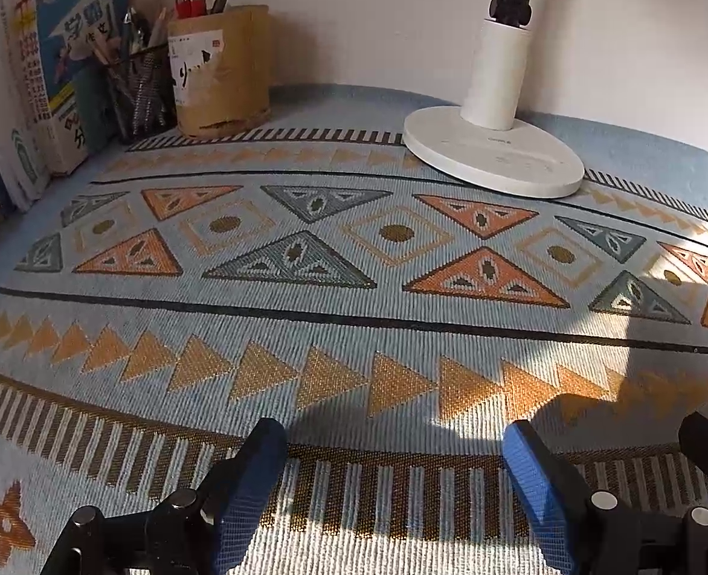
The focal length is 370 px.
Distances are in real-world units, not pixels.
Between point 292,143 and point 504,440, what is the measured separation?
10.42 inches

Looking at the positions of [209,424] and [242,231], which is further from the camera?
[242,231]

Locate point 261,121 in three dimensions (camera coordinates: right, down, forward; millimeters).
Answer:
(-88, -157, 317)

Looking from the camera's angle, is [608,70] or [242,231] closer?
[242,231]

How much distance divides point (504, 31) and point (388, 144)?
13.8 cm

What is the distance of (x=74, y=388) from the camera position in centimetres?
12.7

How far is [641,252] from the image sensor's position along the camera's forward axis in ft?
0.670

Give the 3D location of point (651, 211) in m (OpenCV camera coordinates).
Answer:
(0.263, -0.078, 0.250)

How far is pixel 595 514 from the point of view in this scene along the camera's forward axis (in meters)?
0.056

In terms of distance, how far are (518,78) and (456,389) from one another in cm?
26.8

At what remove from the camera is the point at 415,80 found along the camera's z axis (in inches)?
13.36

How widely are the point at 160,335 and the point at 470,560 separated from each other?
0.150 meters

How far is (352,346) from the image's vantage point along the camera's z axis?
14.6 centimetres

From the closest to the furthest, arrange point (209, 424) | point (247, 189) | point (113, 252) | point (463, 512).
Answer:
point (463, 512) → point (209, 424) → point (113, 252) → point (247, 189)

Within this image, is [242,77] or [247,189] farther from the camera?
[242,77]

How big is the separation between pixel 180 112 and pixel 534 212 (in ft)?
1.008

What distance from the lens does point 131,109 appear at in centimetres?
30.2

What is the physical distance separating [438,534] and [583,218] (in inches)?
9.03

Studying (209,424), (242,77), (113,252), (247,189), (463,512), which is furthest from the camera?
(242,77)

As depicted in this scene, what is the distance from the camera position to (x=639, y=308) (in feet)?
0.541

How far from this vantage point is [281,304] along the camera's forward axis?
162 mm

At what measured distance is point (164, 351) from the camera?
14.3 cm

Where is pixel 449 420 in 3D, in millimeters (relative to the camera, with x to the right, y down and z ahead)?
(34, 47, 123)
